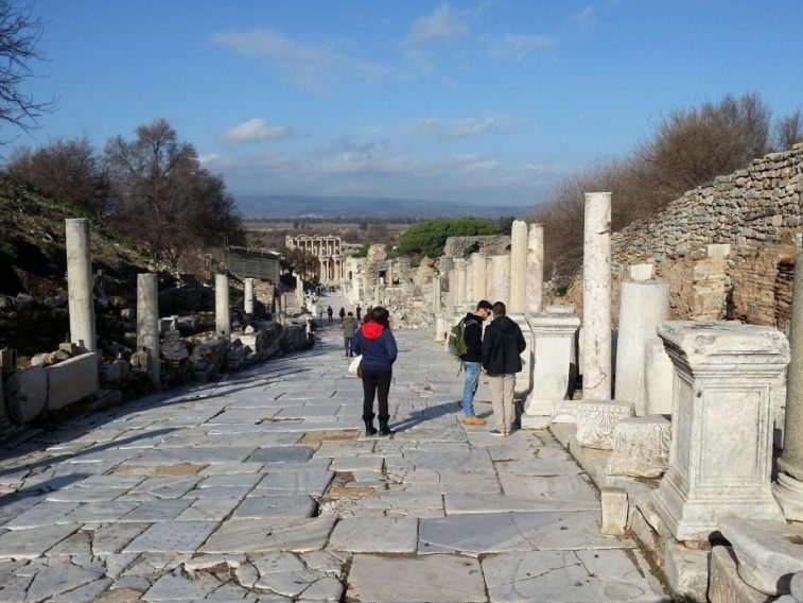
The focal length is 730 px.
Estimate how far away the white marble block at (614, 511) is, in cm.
493.8
